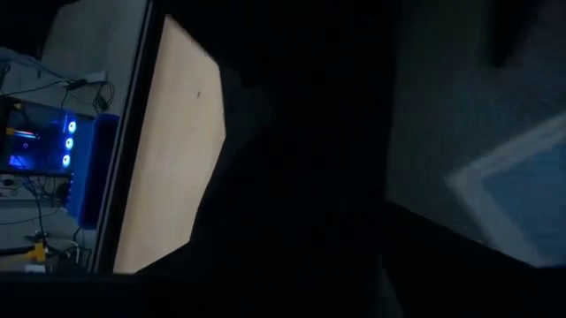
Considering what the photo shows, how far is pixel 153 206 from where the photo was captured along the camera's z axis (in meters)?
0.331

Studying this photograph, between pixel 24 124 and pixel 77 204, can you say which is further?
pixel 24 124

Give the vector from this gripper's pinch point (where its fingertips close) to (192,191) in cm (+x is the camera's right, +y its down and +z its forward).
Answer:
(-10.9, 1.1, 19.4)

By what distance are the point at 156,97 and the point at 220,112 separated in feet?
0.381

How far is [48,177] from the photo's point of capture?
7.007 feet

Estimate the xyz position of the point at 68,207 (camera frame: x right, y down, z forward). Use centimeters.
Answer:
(-89.8, 18.5, 117.3)

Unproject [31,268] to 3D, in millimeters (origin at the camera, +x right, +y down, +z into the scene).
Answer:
(-1730, 720, 1930)

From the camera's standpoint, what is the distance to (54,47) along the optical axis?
2741 millimetres

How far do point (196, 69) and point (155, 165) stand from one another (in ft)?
0.406

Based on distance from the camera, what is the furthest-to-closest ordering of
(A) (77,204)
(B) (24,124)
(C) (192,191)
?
(B) (24,124), (A) (77,204), (C) (192,191)

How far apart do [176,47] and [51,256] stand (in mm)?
2164

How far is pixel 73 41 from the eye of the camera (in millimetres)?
2549

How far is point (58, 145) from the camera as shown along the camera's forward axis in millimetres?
2042

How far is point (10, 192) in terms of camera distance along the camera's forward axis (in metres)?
2.083

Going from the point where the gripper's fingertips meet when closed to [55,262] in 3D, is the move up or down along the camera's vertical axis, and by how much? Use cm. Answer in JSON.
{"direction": "down", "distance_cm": 65.9}

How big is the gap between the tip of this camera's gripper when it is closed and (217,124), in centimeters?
21.3

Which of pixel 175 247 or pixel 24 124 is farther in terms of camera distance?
pixel 24 124

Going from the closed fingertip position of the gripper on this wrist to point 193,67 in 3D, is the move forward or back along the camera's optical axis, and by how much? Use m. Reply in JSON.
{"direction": "forward", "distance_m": 0.221}

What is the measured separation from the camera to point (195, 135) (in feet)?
1.025

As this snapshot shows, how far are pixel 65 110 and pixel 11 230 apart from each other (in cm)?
101.6

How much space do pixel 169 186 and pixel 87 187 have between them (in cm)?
100.9

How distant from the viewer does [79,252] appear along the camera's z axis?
6.539ft

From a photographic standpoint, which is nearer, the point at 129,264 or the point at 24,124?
the point at 129,264

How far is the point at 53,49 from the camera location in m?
2.746

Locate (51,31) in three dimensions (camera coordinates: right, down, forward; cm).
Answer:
(-232.9, -131.0, 282.3)

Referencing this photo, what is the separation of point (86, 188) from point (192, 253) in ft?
4.201

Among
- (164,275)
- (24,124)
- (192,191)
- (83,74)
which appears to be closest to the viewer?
(164,275)
